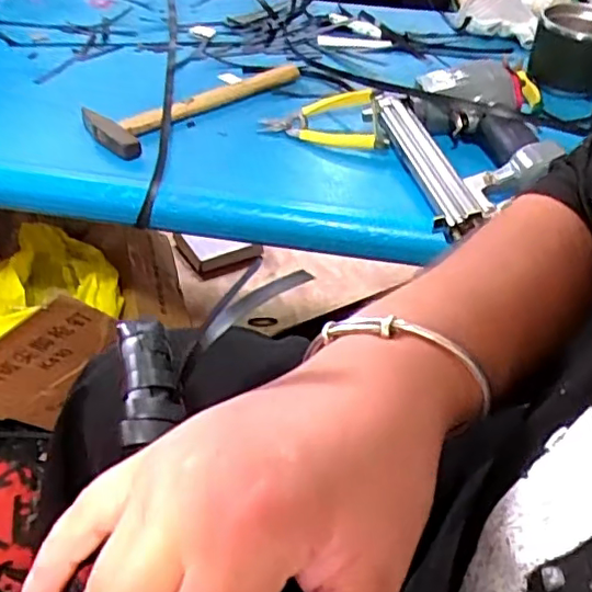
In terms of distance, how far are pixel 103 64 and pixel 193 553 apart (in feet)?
2.65

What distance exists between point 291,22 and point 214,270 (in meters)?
0.42

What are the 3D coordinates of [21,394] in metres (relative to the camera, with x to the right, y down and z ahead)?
(-0.375, 0.134, 0.853)

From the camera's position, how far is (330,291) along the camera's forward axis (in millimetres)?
1082

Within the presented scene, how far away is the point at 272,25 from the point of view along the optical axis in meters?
0.95

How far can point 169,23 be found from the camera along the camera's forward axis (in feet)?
3.06

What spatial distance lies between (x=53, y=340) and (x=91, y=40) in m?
0.42

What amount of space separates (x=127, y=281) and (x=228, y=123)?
316 millimetres

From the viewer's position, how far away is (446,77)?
2.204 feet

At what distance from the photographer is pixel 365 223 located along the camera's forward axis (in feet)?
1.88

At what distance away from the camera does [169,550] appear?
6.19 inches

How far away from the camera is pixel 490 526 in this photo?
0.19 metres

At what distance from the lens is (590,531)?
16.3 centimetres

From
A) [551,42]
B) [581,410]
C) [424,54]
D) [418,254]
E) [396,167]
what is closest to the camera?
[581,410]

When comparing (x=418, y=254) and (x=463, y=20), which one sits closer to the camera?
(x=418, y=254)

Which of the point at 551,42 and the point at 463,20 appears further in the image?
the point at 463,20

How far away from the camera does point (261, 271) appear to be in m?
1.10

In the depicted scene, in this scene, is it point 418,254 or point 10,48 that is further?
point 10,48

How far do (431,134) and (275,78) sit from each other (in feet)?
0.77

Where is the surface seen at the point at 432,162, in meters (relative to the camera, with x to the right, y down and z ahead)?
(0.137, -0.134, 0.628)

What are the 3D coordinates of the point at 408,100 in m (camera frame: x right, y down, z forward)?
(0.121, -0.210, 0.672)

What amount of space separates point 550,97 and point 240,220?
1.468 ft

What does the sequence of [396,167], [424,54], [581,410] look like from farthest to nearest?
1. [424,54]
2. [396,167]
3. [581,410]
